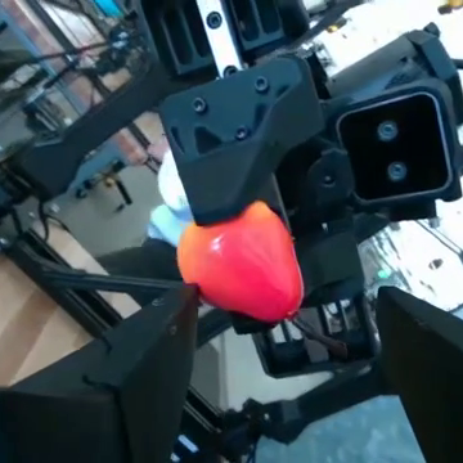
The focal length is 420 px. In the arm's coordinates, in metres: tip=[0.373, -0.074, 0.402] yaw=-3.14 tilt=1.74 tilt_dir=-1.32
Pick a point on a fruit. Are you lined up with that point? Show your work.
Fruit: at (242, 263)
Where the gripper would land if lowered vertically: (285, 307)
Error right in the picture ≈ -0.017 m
Error up in the picture ≈ -0.004 m
Picture right, in the arm's axes = (cos(yaw), sin(yaw)) = (cos(-3.14), sin(-3.14)) = (-1.000, -0.002)
Picture up, in the arm's axes = (-sin(yaw), cos(yaw)) = (0.002, -1.000)
Move = error right · picture right + error up · picture up = -0.017 · (-1.000, -0.002) + (-0.004) · (0.002, -1.000) = (0.017, 0.004) m
New position = tip + move = (0.373, -0.074) + (0.017, 0.004) = (0.390, -0.070) m
Length of the move = √(0.017² + 0.004²) = 0.017 m
Lined up (within 0.02 m)? 0.017 < 0.02, so yes
